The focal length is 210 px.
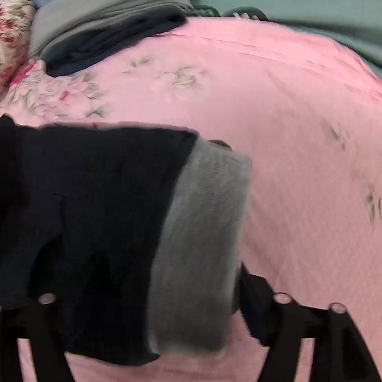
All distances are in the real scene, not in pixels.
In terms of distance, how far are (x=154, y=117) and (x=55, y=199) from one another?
113 millimetres

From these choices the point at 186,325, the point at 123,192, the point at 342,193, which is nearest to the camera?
the point at 186,325

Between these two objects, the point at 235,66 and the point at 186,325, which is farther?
the point at 235,66

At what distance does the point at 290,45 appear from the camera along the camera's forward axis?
0.713ft

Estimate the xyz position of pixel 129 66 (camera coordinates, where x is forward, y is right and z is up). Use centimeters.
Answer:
(22.6, -7.3, 16.1)

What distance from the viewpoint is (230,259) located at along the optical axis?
9.0cm

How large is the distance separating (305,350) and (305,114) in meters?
0.210

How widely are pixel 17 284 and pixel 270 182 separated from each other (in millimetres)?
207

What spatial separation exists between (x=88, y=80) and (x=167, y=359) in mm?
304

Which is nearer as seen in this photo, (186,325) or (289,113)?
(186,325)

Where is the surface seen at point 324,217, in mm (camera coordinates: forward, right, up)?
(143, 107, -19)

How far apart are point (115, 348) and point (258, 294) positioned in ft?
0.254

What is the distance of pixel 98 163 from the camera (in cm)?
13.5

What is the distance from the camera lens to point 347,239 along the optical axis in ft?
0.441

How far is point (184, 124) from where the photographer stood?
181 mm

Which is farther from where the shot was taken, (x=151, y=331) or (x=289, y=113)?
(x=289, y=113)

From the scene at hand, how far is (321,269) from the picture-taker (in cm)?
12.6

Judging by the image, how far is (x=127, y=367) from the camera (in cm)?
9.9

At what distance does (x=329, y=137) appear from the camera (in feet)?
0.566

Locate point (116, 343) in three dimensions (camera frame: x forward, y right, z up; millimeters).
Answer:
(82, -37, -79)

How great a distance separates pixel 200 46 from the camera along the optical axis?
231 mm

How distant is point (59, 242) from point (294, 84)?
0.276 meters

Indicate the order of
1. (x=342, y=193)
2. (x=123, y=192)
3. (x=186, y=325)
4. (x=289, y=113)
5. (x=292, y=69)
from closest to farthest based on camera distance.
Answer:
(x=186, y=325) < (x=123, y=192) < (x=342, y=193) < (x=289, y=113) < (x=292, y=69)
